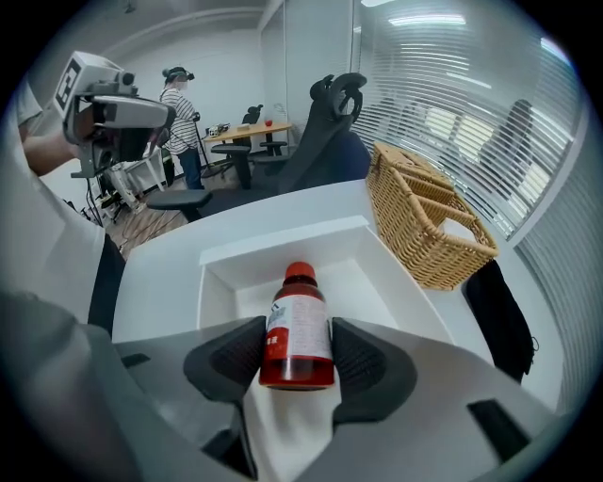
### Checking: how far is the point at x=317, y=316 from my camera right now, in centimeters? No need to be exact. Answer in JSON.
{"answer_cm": 9}

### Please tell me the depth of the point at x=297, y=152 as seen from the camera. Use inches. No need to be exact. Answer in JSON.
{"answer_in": 24}

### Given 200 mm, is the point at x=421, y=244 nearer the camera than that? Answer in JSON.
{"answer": true}

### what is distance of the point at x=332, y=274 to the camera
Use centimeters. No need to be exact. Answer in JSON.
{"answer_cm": 16}

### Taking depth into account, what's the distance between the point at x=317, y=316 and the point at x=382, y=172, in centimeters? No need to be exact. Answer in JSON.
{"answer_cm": 26}

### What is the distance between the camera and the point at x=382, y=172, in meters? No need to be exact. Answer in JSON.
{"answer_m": 0.22}

